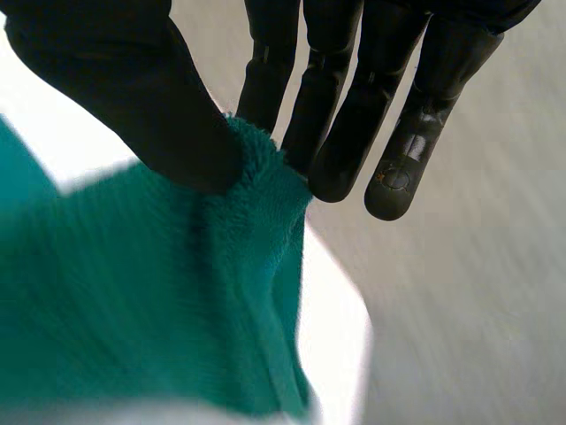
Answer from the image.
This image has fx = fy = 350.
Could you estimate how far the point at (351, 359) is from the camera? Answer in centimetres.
52.1 centimetres
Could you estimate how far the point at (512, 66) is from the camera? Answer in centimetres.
47.7 centimetres
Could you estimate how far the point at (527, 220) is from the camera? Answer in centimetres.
51.8 centimetres
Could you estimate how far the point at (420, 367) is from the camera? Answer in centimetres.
63.6 centimetres
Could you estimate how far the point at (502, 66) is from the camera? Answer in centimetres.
48.1 centimetres
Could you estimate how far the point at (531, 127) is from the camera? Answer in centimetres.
48.7 centimetres
